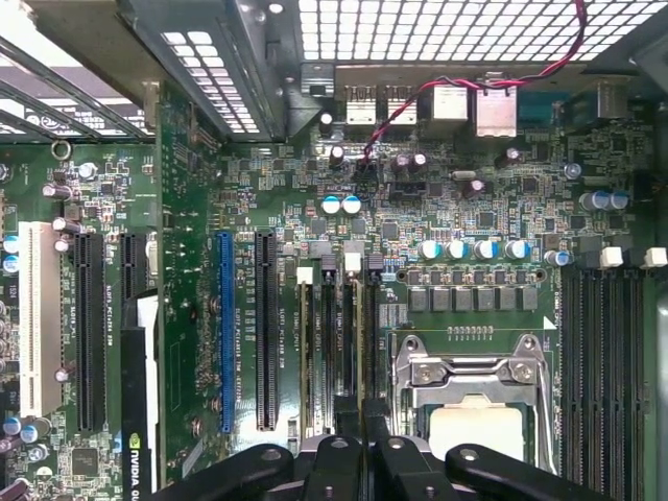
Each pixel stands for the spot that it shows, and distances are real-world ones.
the point at [282, 121] → the point at [442, 72] length: 7 cm
nearer of the point at [392, 470] and the point at [488, 105]: the point at [392, 470]
distance camera to the point at [565, 143]: 20 cm
range to the point at [222, 53]: 11 cm
proximity winner the point at [282, 121] vs the point at [97, 18]: the point at [97, 18]
point-to-point distance the point at [97, 18]–the point at [488, 105]: 14 cm
